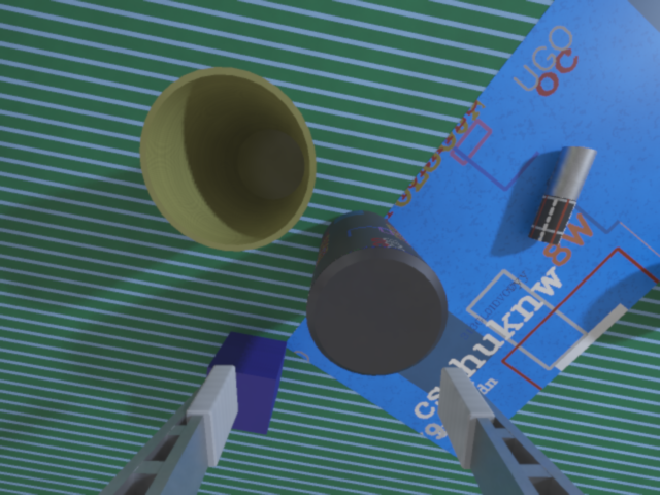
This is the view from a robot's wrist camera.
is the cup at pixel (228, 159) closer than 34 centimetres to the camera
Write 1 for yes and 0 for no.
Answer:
1
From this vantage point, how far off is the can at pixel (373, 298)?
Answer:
The camera is 13.9 centimetres from the can at pixel (373, 298).
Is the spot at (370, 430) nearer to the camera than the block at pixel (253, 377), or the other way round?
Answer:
I'd say the block at pixel (253, 377).
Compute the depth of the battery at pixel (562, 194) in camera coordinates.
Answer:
22.5 centimetres from the camera.
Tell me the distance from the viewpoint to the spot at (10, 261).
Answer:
It's roughly 27.1 centimetres from the lens.
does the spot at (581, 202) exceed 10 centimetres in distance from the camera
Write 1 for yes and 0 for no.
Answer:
1
